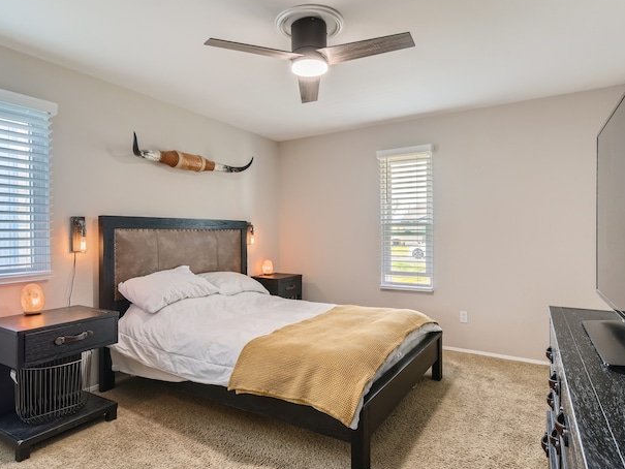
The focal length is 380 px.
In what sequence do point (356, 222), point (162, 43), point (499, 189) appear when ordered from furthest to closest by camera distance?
1. point (356, 222)
2. point (499, 189)
3. point (162, 43)

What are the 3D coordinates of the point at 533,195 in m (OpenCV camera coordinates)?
(2.13, -0.37, 3.65)

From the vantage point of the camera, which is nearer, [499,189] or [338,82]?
[338,82]

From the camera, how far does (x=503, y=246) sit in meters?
3.80

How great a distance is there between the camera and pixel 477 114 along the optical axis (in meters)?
3.90

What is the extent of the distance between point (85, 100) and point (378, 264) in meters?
3.33

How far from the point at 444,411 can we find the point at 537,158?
250 centimetres

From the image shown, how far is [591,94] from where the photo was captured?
339cm

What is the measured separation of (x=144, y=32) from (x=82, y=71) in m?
0.96

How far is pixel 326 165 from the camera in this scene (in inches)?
190

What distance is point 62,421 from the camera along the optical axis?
2359mm

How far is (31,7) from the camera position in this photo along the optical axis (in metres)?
2.12

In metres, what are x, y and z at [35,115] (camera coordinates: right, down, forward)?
(-1.98, -0.85, 2.68)

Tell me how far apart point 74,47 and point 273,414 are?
108 inches

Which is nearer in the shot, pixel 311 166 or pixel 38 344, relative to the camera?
pixel 38 344

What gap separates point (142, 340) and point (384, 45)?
2571 mm

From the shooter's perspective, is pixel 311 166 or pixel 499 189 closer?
pixel 499 189

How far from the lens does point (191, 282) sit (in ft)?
10.9

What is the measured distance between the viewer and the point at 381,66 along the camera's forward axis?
2905mm

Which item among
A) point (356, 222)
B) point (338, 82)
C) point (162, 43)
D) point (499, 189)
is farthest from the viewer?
point (356, 222)

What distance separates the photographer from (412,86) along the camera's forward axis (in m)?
3.31

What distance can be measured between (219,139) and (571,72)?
3.38 meters

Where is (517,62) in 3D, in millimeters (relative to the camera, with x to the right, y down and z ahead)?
(1536, -1292, 2840)
